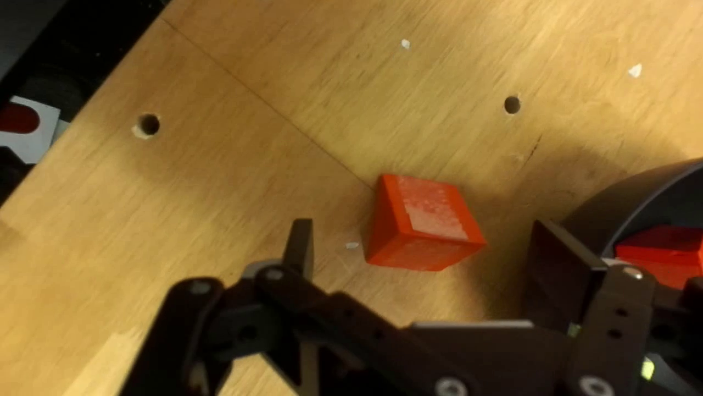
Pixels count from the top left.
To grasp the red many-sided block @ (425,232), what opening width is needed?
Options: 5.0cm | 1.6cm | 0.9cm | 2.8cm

5.0cm

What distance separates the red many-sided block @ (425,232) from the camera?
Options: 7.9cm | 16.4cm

16.4cm

